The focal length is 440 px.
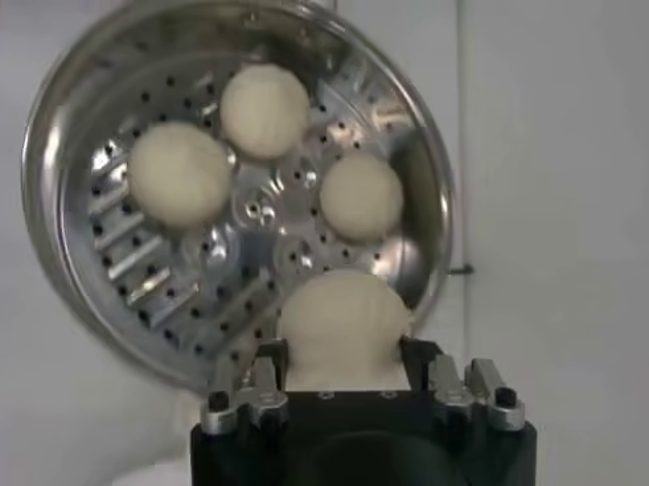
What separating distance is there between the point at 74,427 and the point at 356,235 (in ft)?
1.048

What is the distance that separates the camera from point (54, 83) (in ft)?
0.867

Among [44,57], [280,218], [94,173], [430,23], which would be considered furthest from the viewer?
[430,23]

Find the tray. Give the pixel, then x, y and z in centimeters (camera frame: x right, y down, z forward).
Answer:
[139, 258], at (-13.7, 1.1, 32.5)

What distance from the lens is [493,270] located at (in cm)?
54.6

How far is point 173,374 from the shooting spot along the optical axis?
309 mm

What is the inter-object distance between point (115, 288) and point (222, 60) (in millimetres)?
213

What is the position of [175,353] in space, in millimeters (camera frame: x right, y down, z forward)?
(-110, 81, 321)

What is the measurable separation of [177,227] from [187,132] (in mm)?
71

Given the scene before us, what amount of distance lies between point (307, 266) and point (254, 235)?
52 millimetres

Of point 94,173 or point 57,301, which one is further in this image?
point 57,301

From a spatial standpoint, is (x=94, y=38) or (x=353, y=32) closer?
(x=94, y=38)

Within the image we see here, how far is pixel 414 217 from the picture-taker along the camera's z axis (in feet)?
1.249

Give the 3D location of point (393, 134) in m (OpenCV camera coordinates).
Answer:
(0.061, -0.096, 0.388)

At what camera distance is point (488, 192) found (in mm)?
561

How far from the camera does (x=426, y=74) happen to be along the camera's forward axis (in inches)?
24.16

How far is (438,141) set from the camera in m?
0.351

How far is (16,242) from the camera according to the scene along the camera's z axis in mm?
431
